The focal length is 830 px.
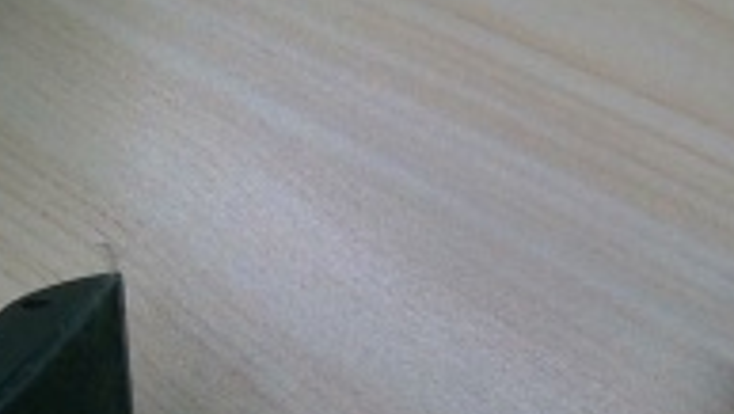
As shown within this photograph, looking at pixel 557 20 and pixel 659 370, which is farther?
pixel 557 20

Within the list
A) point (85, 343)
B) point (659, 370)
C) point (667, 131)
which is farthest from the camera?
point (667, 131)

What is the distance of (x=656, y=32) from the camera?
0.444 ft

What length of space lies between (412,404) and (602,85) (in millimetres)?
60

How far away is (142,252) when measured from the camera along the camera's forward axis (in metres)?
0.12

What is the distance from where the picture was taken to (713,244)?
114mm

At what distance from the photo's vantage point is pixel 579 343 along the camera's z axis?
107mm

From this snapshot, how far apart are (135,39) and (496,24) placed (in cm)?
5.9

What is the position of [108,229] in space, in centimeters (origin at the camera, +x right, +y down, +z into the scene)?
(-3.6, 0.3, 11.7)

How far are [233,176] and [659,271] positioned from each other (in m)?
0.06

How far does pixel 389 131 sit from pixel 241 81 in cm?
2.5

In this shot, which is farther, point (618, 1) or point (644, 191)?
point (618, 1)

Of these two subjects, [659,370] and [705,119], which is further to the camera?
[705,119]

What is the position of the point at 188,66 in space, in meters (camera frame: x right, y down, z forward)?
(-0.028, -0.022, 0.133)

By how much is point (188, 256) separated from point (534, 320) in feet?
0.16

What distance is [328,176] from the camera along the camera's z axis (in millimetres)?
121

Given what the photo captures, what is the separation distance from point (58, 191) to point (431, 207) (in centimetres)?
5.4

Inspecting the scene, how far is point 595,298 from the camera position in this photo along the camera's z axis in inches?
4.33

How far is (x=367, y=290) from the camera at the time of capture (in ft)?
0.36

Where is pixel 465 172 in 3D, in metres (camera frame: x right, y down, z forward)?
(0.015, -0.005, 0.121)

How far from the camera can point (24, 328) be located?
0.07 meters

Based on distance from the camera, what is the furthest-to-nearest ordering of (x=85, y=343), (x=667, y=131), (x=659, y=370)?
1. (x=667, y=131)
2. (x=659, y=370)
3. (x=85, y=343)

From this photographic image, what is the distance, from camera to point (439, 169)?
0.12 metres
